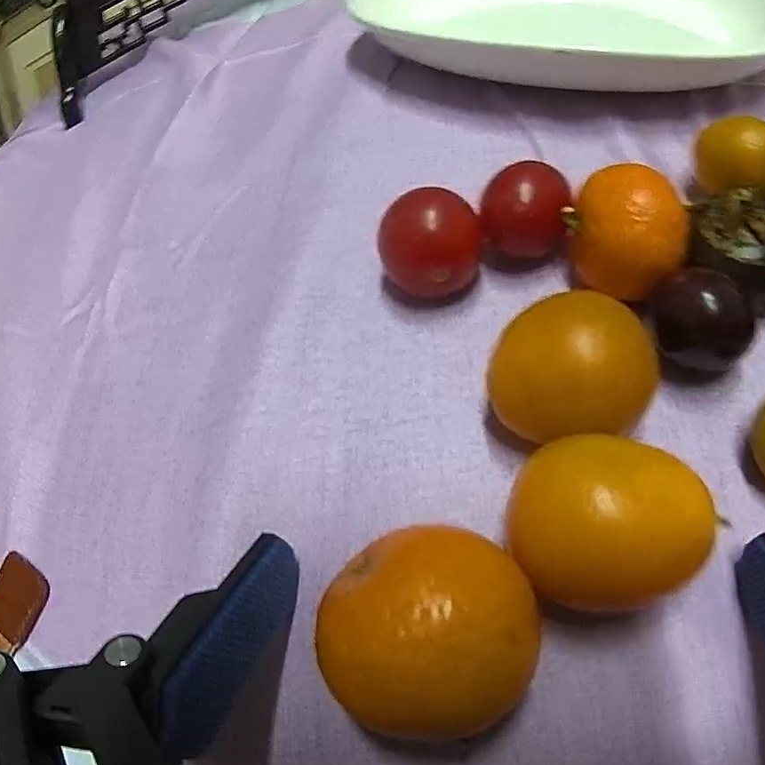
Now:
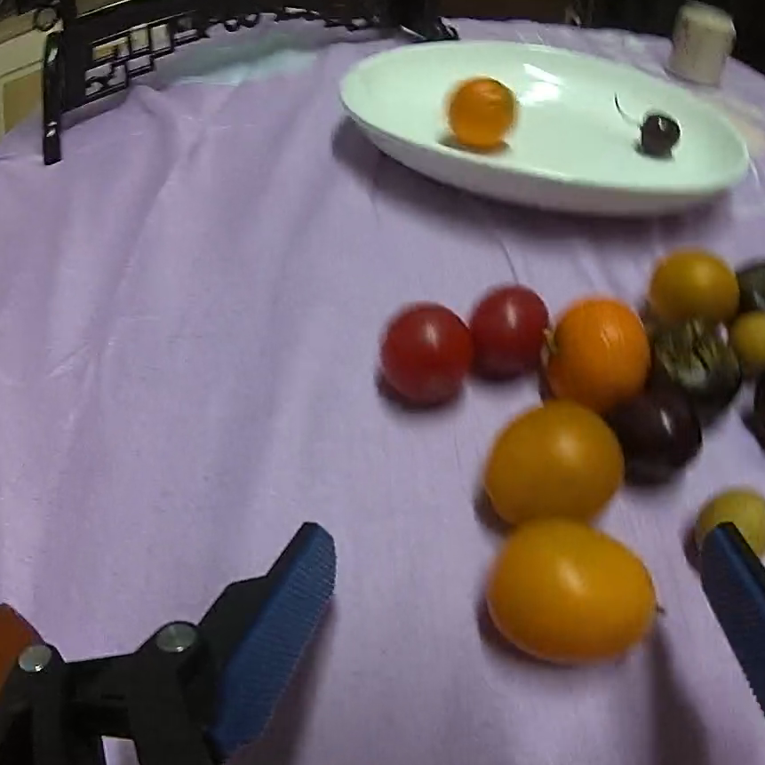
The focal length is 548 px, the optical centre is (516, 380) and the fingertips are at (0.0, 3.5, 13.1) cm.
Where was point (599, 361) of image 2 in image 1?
[627, 234]
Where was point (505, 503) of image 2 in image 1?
[513, 415]
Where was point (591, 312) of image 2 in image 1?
[616, 179]
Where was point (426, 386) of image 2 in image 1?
[430, 279]
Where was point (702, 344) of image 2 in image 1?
[753, 216]
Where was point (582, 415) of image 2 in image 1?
[608, 308]
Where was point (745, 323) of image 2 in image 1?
out of view
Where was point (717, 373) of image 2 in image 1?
out of view
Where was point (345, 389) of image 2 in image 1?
[346, 291]
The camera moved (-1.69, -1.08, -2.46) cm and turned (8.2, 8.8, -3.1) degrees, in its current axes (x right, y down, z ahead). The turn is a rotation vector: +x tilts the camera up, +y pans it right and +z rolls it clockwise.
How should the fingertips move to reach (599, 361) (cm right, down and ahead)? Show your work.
In image 1: (627, 234)
Lens distortion: small
Without the rotation = (627, 234) rotated by (-8.2, -8.8, 3.1) degrees = (545, 321)
Shift in x = 545 - 599 = -54 px
Pixels from centre = 545 - 516 = 29 px
Depth = (focal length * move right - pixels from centre * move ahead) / shift = (548 * (-1.69) - 29 * (-2.46)) / (-54) = (-926.12 - (-71.34)) / (-54) = -854.78 / (-54) = 15.8 cm
Right of the camera = (x - centre x) * depth / focal length = (599 - 516) * 15.8 / 548 = 2.4 cm
Down from the camera = (y - centre y) * depth / focal length = (361 - 380) * 15.8 / 548 = -0.5 cm
From the fingertips = (right, down, depth) - fingertips = (2.4, -0.5, 15.8) - (0.0, 3.5, 13.1) = (2.4, -4.0, 2.7) cm
Between the fingers? no
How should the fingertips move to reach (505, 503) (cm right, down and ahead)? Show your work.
In image 1: (513, 415)
Lens distortion: small
Without the rotation = (513, 415) rotated by (-8.2, -8.8, 3.1) degrees = (423, 494)
Shift in x = 423 - 505 = -82 px
Pixels from centre = 423 - 516 = -93 px
Depth = (focal length * move right - pixels from centre * move ahead) / shift = (548 * (-1.69) - (-93) * (-2.46)) / (-82) = (-926.12 - 228.78) / (-82) = -1154.9 / (-82) = 14.1 cm
Right of the camera = (x - centre x) * depth / focal length = (505 - 516) * 14.1 / 548 = -0.3 cm
Down from the camera = (y - centre y) * depth / focal length = (503 - 380) * 14.1 / 548 = 3.2 cm
From the fingertips = (right, down, depth) - fingertips = (-0.3, 3.2, 14.1) - (0.0, 3.5, 13.1) = (-0.3, -0.3, 1.0) cm
Between the fingers? maybe
